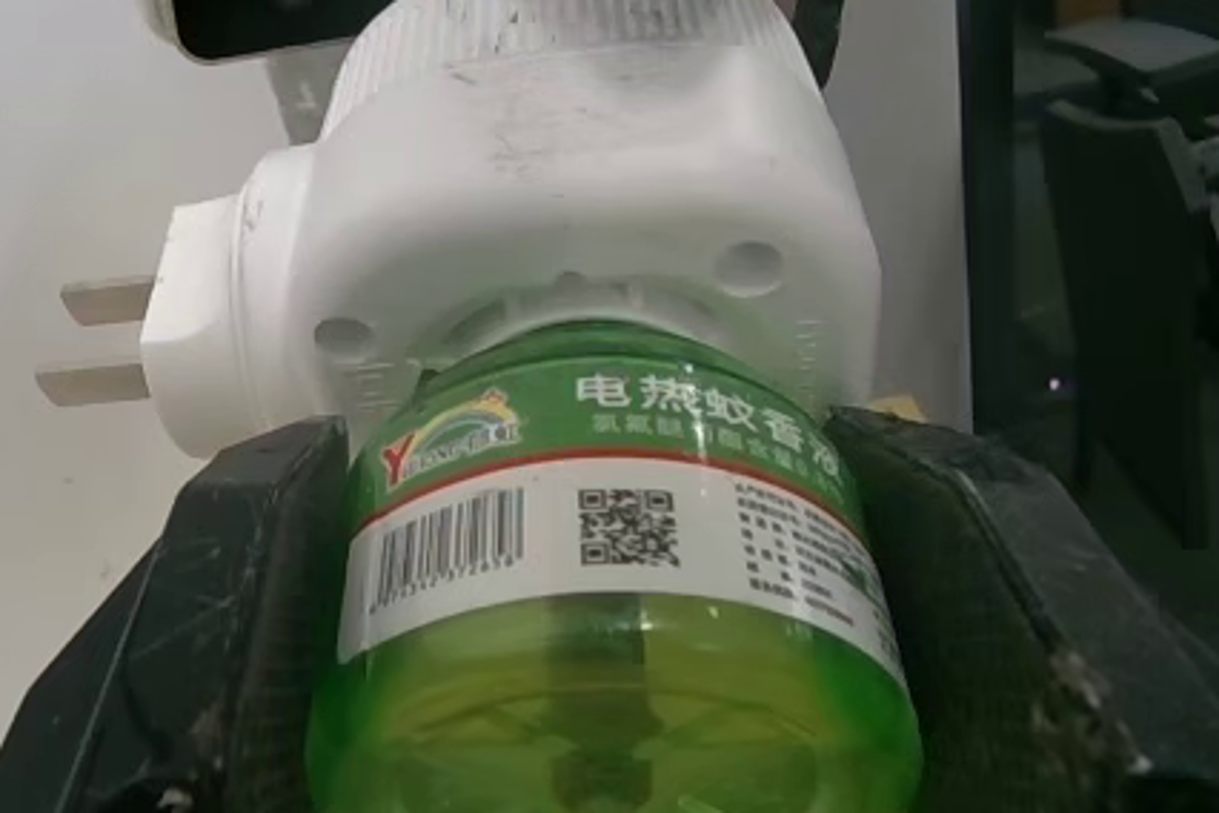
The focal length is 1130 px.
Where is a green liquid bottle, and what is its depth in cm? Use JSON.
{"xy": [613, 694], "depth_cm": 6.7}
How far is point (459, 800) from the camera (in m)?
0.076
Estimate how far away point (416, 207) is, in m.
0.093
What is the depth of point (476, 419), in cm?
8.0
